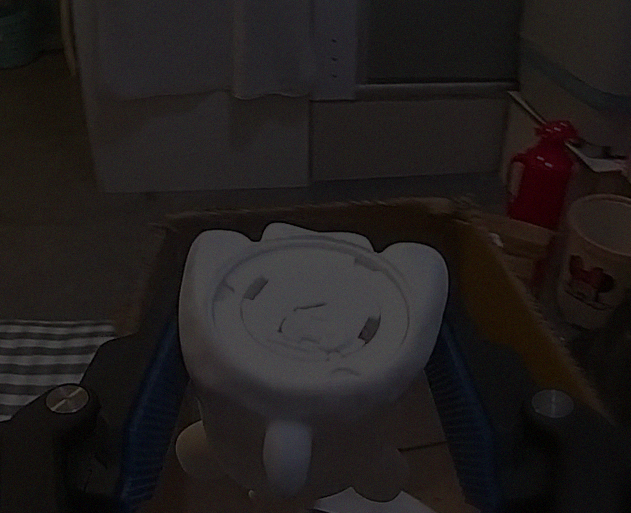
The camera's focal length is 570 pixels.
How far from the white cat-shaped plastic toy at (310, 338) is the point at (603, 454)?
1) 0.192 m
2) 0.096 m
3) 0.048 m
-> 3
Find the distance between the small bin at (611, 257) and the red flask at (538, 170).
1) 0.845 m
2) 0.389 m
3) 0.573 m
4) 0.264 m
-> 4
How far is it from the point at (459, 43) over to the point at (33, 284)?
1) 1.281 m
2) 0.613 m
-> 1
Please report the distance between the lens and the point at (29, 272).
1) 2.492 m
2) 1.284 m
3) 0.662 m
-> 2
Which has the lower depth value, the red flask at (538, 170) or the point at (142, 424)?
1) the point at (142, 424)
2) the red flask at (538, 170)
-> 1
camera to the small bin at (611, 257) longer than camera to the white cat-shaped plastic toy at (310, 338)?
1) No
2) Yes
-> 2
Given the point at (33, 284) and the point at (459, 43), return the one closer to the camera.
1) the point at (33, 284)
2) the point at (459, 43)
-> 1
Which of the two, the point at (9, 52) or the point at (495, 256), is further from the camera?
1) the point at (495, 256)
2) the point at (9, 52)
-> 2
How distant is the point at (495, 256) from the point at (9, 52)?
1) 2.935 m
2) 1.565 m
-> 1
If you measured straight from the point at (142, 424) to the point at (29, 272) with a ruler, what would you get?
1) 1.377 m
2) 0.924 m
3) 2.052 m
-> 1
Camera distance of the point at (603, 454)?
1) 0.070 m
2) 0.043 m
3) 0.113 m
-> 1
